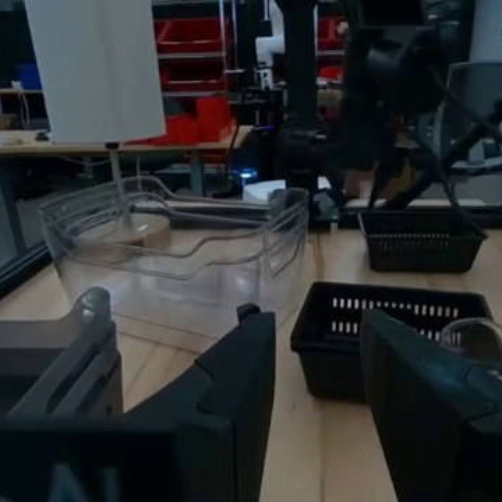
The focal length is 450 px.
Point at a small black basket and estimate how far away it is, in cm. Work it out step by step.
Position in the image: (416, 241)
Edge pixels: (365, 241), (481, 243)
Span in pixels = sqrt((481 - 365)^2 + (243 - 241)^2) = 116 px
Actual span: about 14.8 cm
Depth = focal length * actual span / span in pixels = 450 * 14.8 / 116 = 57.4 cm
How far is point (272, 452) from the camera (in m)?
0.322
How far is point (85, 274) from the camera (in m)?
0.456
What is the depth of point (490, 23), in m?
4.270
